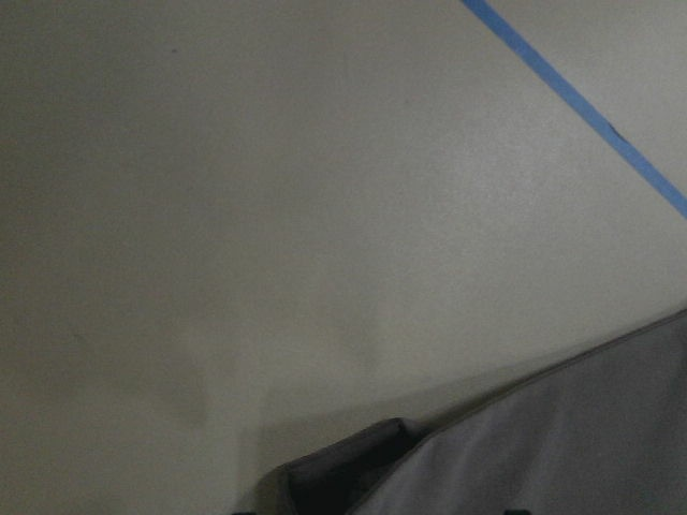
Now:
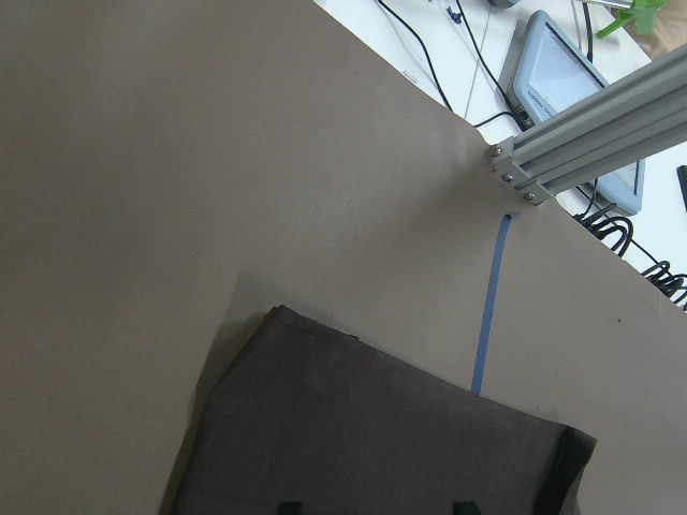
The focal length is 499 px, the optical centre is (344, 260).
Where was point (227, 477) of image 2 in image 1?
out of view
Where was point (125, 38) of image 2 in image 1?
out of view
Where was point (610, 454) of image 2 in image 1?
out of view
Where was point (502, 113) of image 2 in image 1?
out of view
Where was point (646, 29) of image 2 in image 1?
out of view
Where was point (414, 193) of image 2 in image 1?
out of view
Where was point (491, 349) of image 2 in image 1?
out of view
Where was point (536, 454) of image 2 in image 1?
out of view
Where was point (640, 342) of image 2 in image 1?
out of view
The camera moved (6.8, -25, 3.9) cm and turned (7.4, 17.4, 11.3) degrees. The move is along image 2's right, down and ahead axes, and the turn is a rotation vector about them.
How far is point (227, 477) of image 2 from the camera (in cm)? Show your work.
Same point in image 1: out of view, so can't triangulate
Depth ≈ 26.6 cm
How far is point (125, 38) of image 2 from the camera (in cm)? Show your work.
Same point in image 1: out of view, so can't triangulate
Depth ≈ 30.1 cm
